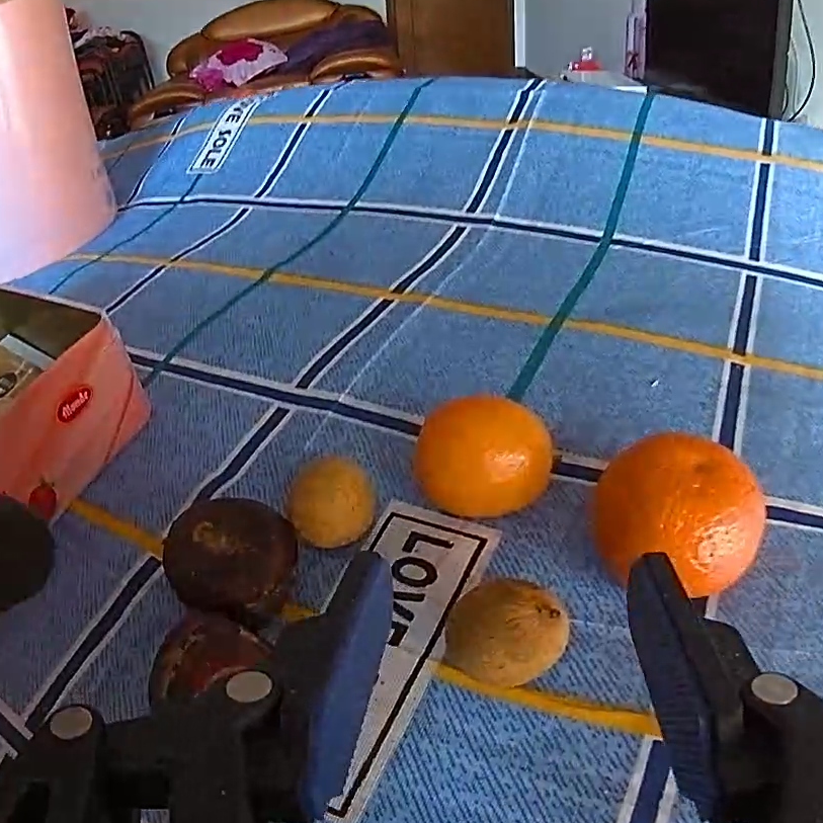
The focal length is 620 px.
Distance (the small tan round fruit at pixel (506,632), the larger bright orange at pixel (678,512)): 50 mm
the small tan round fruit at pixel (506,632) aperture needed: 29 mm
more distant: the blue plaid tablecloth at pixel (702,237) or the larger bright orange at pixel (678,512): the blue plaid tablecloth
